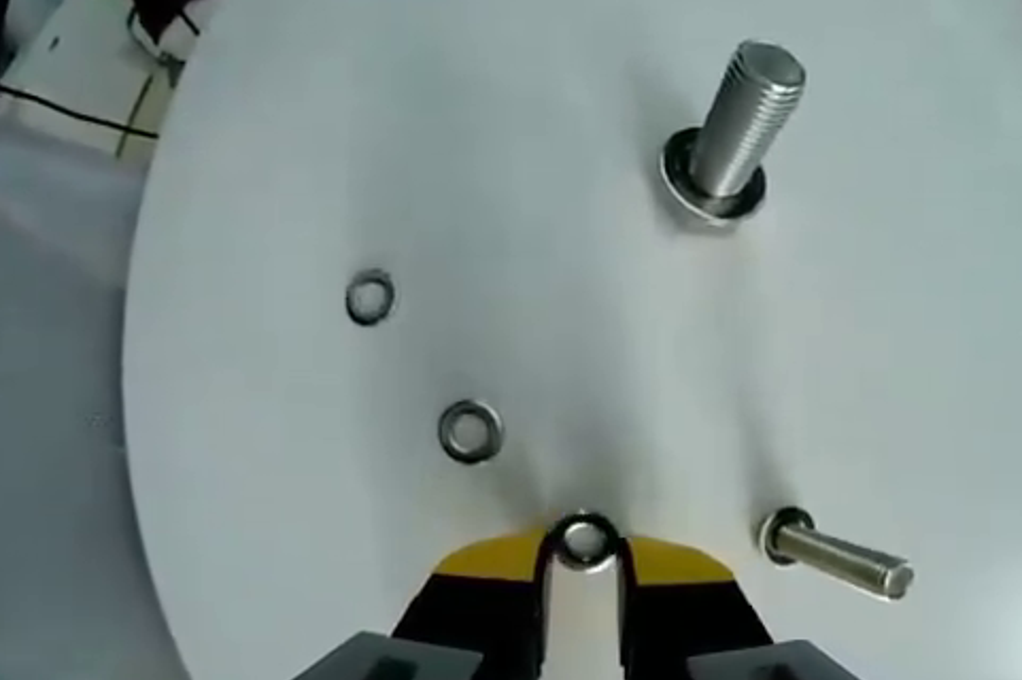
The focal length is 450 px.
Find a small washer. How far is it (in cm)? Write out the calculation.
Position in the image: (466, 417)
Edge pixels: (438, 432), (502, 432)
Size in pixels = 502 - 438 = 64 px
True size ~ 2.0 cm
Depth = focal length * true size / size in pixels = 450 * 2.0 / 64 = 14.1 cm
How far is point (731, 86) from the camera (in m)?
0.089
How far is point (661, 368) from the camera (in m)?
0.134
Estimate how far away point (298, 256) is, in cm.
14.3
